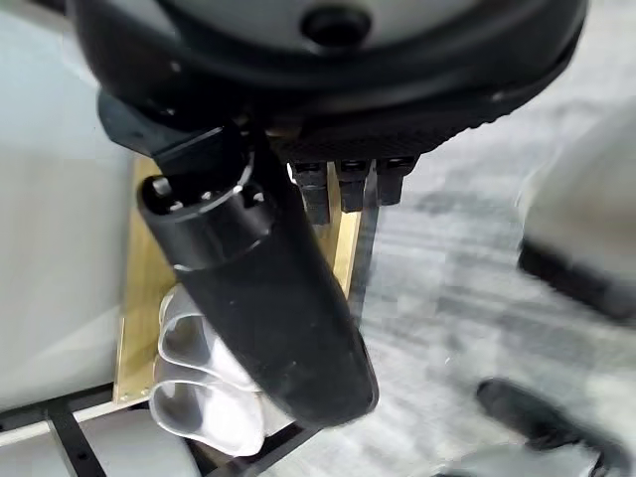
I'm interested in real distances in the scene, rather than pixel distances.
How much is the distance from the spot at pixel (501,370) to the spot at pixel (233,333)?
61.0 cm
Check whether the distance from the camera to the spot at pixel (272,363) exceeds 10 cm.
no
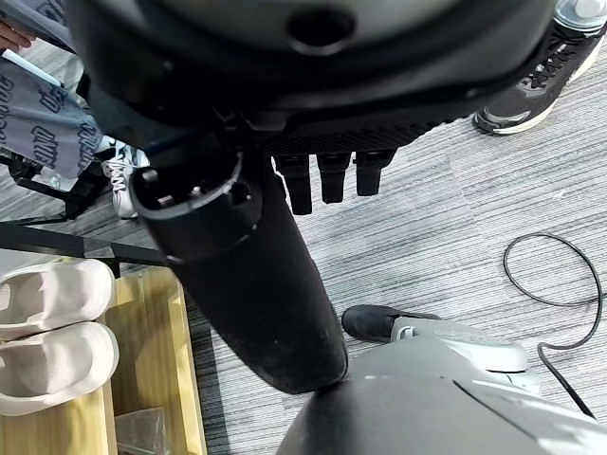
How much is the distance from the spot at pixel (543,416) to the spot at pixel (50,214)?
117.8 cm
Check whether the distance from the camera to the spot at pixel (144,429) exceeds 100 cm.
no
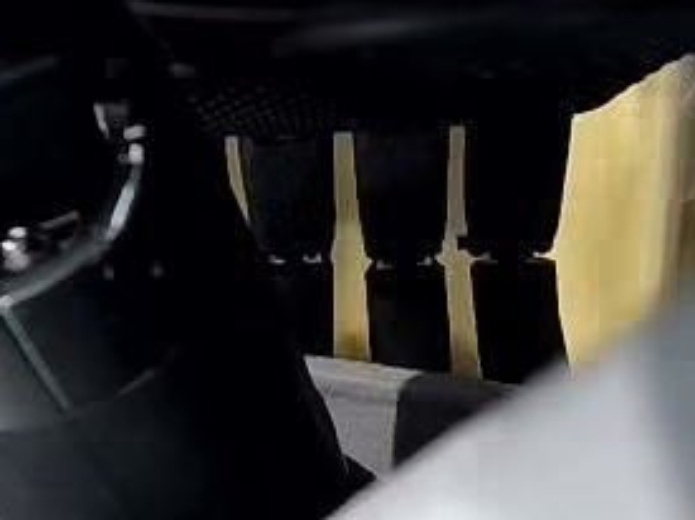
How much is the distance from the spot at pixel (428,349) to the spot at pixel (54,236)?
10.4 cm
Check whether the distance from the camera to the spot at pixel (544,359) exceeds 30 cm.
no
